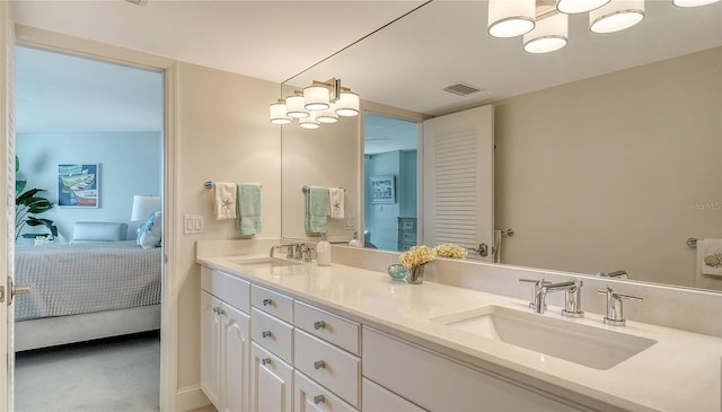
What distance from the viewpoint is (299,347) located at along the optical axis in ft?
4.63

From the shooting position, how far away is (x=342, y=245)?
2.31m

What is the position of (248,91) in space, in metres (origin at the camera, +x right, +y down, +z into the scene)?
(-0.78, -0.79, 2.62)

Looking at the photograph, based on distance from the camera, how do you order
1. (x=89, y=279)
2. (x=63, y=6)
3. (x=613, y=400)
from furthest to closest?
1. (x=89, y=279)
2. (x=63, y=6)
3. (x=613, y=400)

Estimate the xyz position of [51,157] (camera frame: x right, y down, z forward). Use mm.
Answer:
(-4495, -704, 5477)

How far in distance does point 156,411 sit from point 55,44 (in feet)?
7.04

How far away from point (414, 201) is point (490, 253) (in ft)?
1.64

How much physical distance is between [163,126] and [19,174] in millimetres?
4614

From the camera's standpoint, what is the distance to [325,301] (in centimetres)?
126

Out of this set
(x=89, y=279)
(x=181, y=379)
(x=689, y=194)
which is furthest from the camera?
(x=89, y=279)

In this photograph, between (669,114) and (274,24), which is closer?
(669,114)

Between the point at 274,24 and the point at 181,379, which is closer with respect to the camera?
the point at 274,24

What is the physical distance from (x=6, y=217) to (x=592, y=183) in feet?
6.50

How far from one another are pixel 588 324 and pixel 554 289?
0.42 feet

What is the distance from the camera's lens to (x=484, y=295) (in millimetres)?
1403

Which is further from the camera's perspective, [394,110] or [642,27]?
[394,110]

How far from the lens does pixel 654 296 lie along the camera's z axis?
1.04m

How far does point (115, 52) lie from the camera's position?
2135 millimetres

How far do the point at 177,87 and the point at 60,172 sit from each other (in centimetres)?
453

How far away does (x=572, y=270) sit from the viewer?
1.26 m

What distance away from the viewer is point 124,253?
3352 mm

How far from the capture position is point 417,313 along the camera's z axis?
113cm

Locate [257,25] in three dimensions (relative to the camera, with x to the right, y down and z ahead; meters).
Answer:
(-0.51, -0.90, 1.88)
